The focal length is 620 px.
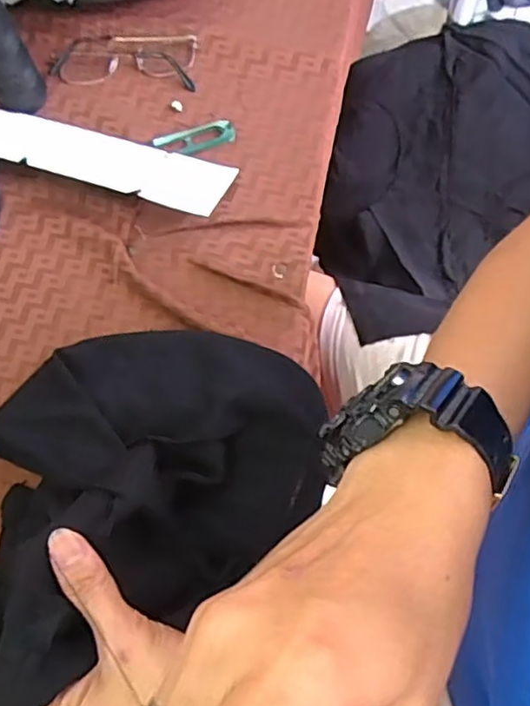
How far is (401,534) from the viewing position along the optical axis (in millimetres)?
184

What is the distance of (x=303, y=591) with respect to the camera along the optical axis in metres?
0.162

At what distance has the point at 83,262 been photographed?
497 mm

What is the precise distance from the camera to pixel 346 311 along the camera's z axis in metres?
0.588

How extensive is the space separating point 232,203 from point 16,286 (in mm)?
186

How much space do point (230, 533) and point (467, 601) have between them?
229mm

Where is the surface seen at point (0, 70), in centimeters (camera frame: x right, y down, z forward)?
(-21.1, -22.5, 50.2)

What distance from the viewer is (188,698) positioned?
0.491ft

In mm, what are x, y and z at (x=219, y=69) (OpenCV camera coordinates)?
(-40, -251, 557)

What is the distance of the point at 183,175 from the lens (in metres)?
0.502

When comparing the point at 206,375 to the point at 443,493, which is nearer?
the point at 443,493

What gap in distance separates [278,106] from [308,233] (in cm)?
12.6

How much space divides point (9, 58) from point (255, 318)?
28.6 centimetres

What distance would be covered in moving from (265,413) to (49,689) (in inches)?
8.44

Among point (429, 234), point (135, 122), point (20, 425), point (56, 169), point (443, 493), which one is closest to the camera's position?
point (443, 493)

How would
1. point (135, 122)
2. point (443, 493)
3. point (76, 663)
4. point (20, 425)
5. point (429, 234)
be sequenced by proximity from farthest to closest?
point (429, 234)
point (135, 122)
point (20, 425)
point (76, 663)
point (443, 493)

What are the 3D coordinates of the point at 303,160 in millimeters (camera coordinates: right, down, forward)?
(32, -161, 524)

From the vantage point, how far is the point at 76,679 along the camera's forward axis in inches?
10.62

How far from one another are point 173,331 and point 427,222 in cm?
31.5

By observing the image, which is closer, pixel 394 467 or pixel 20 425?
pixel 394 467

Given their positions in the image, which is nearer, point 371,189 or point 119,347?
point 119,347

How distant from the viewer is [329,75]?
550mm

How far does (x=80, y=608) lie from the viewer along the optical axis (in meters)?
0.281
